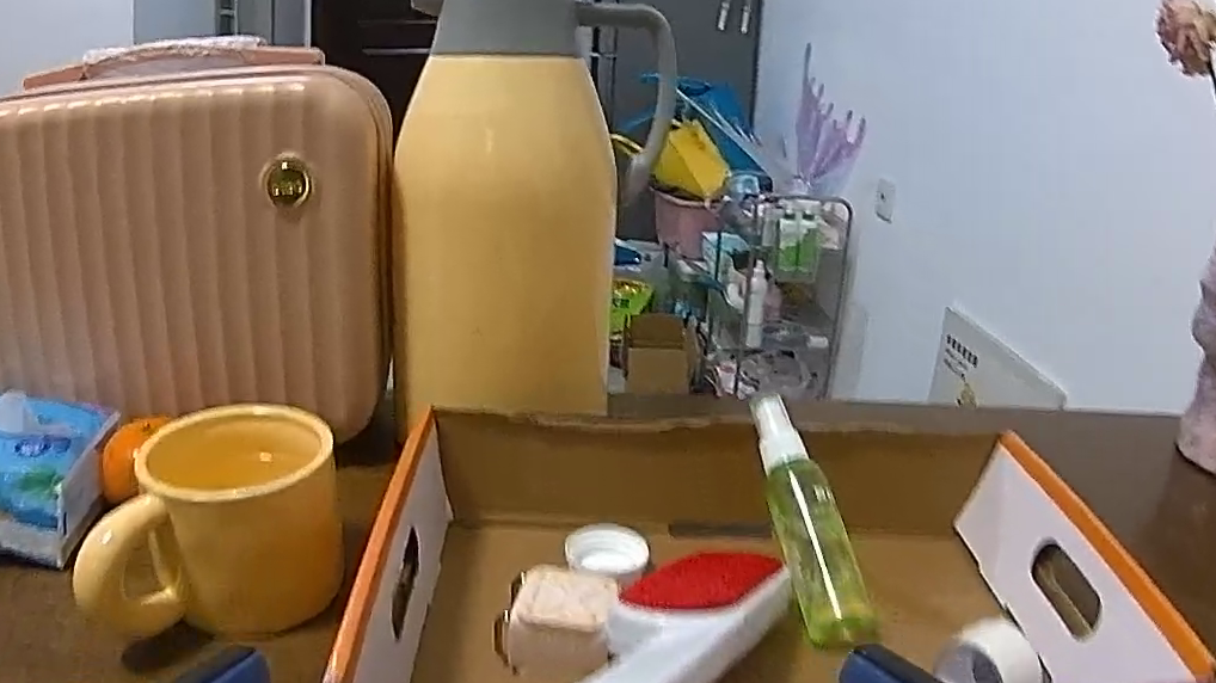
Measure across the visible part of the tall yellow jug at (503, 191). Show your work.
Actual size: about 13.3 cm
Edge pixels: (394, 180), (618, 204)
Size in pixels = sqrt((618 - 394)^2 + (204 - 180)^2) = 225 px
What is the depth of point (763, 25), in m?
2.736
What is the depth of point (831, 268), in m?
2.060
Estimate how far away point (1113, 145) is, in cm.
103.6
